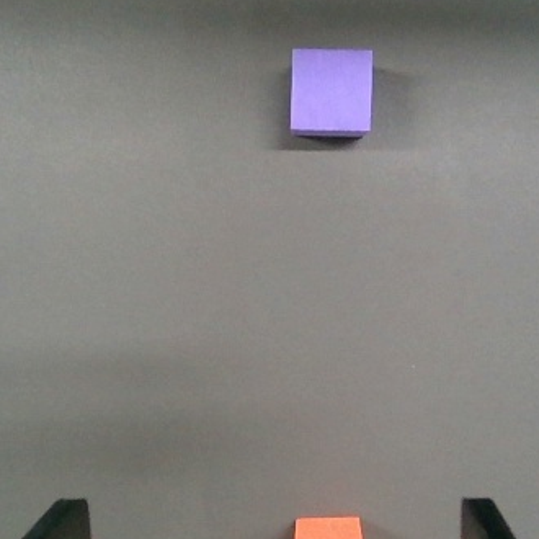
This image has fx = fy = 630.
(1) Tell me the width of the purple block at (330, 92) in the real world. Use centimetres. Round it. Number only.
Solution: 6
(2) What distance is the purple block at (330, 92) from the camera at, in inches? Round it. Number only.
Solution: 19
